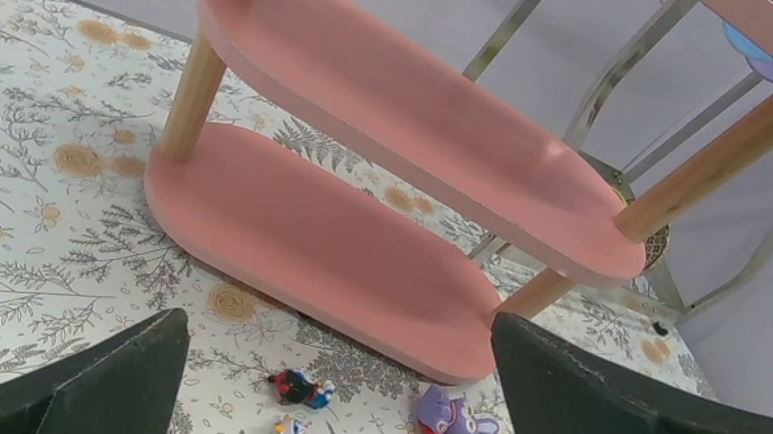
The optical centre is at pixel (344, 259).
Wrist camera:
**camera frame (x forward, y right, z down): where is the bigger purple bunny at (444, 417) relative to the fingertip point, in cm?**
(28.3, 8.5, 11.3)

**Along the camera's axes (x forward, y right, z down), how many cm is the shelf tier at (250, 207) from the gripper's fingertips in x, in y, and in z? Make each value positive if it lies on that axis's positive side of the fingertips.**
(32.3, -8.4, -6.5)

